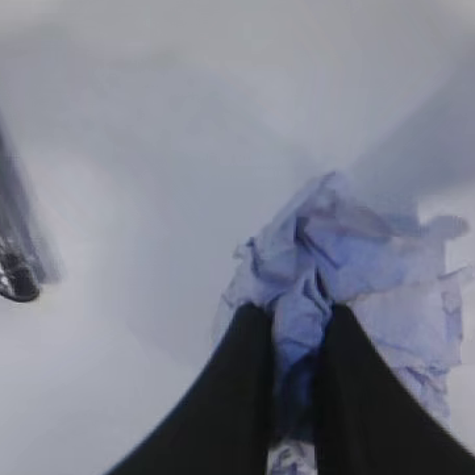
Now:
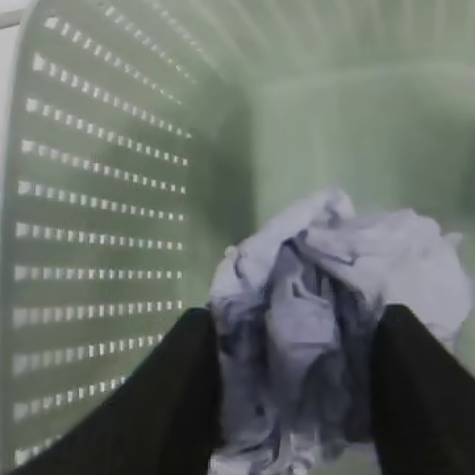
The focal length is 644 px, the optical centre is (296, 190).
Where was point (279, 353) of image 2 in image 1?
moved
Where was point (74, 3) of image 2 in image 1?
out of view
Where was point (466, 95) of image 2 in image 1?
out of view
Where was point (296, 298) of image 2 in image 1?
moved
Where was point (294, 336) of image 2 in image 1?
moved
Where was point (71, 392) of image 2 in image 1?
out of view
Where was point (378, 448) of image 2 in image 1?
on the gripper
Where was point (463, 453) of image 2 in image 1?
on the gripper
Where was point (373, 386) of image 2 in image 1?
on the gripper
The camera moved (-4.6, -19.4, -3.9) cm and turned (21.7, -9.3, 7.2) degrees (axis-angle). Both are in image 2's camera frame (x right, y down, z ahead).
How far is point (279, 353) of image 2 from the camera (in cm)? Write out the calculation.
Same point in image 1: it moved, so can't triangulate
Depth by eye ≈ 11.1 cm
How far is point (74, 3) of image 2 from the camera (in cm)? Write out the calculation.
Same point in image 1: out of view, so can't triangulate
Depth by eye ≈ 17.8 cm
